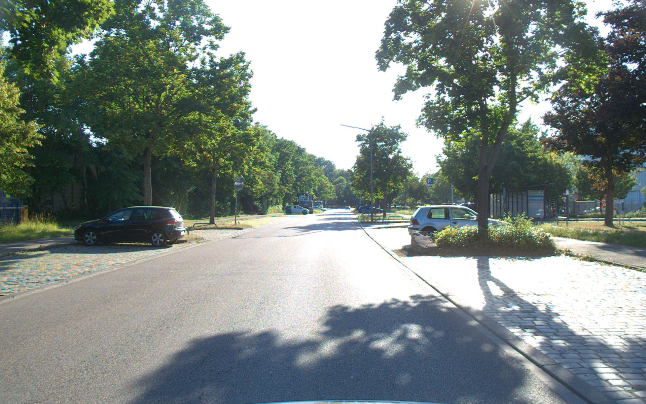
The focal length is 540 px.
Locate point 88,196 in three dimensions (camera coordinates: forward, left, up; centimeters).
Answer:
(4299, 1893, 19)

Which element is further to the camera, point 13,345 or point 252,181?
point 252,181

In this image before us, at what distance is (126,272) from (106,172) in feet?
90.6

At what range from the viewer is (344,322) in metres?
7.24

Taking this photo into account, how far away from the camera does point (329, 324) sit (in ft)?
23.6

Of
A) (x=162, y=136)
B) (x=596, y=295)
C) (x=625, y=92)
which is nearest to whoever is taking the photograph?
(x=596, y=295)

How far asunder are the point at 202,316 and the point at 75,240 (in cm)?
1936

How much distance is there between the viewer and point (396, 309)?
8.33 metres

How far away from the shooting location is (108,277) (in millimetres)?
12680

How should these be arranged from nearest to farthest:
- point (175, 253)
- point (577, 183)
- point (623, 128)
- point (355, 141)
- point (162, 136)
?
point (175, 253)
point (162, 136)
point (623, 128)
point (355, 141)
point (577, 183)

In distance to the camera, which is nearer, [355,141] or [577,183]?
[355,141]

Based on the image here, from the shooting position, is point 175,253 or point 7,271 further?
point 175,253

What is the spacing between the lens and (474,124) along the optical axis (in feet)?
58.6

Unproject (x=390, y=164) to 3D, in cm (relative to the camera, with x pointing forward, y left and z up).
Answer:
(5816, -665, 349)

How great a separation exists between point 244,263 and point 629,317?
9.87 meters

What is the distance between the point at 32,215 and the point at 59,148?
16.8 ft

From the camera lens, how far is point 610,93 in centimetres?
2692

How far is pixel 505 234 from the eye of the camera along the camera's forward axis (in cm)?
1688

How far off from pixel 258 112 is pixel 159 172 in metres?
11.1

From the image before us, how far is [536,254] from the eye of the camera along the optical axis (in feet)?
53.6

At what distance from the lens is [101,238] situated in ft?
68.4

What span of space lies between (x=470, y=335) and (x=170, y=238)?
16238mm

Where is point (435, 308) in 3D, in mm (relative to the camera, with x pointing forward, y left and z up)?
(8343, -1647, -1613)
